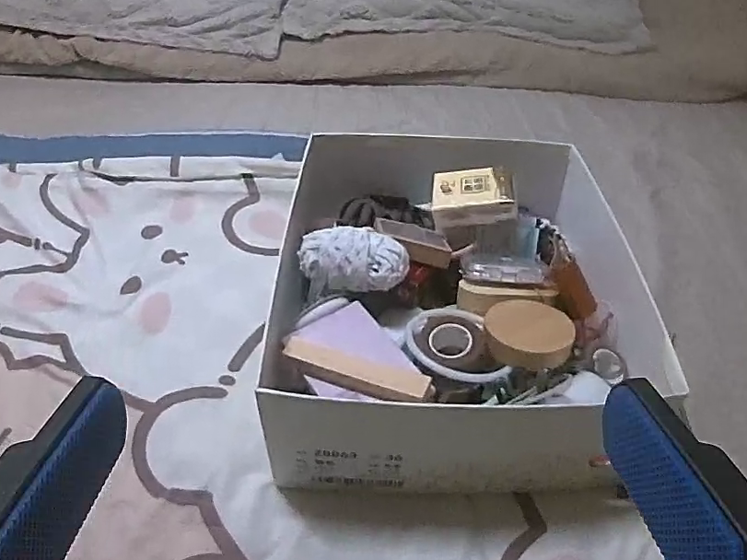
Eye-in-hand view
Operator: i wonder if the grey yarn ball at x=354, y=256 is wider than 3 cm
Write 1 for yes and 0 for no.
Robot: 1
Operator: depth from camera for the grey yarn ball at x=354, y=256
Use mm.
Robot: approx. 403 mm
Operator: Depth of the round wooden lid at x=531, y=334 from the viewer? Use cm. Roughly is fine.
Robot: approx. 37 cm
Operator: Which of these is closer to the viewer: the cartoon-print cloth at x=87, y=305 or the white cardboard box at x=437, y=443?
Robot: the white cardboard box
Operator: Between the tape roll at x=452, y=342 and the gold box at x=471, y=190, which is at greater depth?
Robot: the gold box
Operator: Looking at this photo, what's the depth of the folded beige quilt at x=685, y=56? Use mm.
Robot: approx. 936 mm
